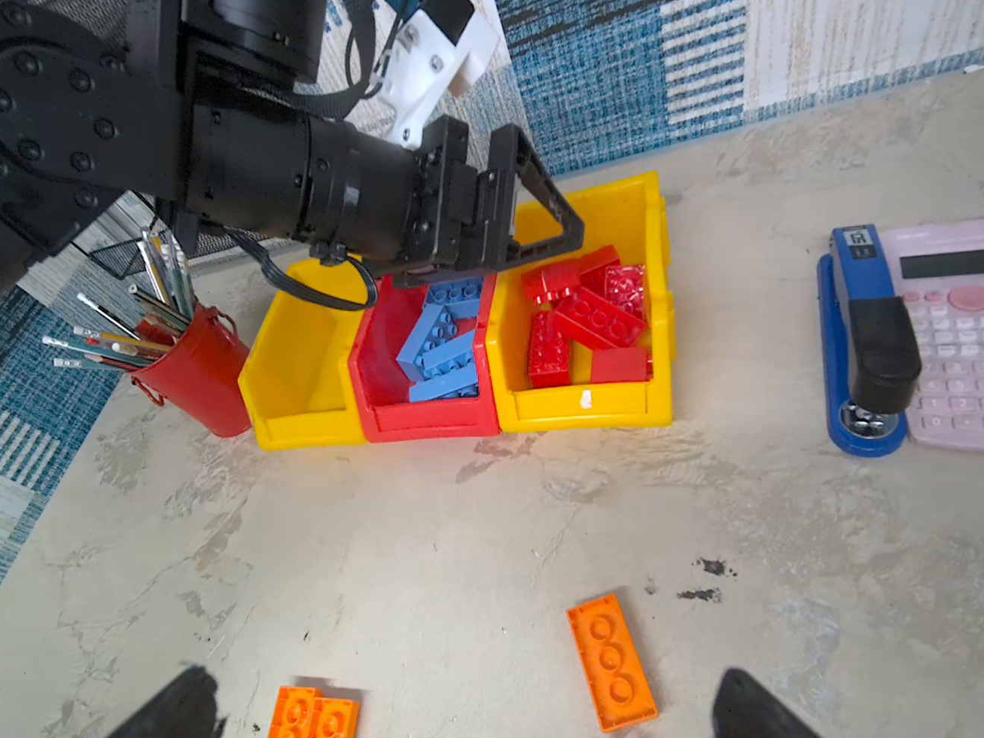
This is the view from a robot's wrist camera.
Prompt: Suppose the image were accidentally flipped horizontally. Would the pink calculator then show up to the right or left of the orange brick seen at (x=620, y=692)?
Response: Left.

Prompt: Which way could the pink calculator slide in the image and risk hitting the orange brick seen at (x=620, y=692), left or right?
Response: Left.

Prompt: Measuring in pixels up from the bottom edge of the photo, is the pink calculator at a lesser height than the orange brick seen at (x=620, y=692)?
Response: No.

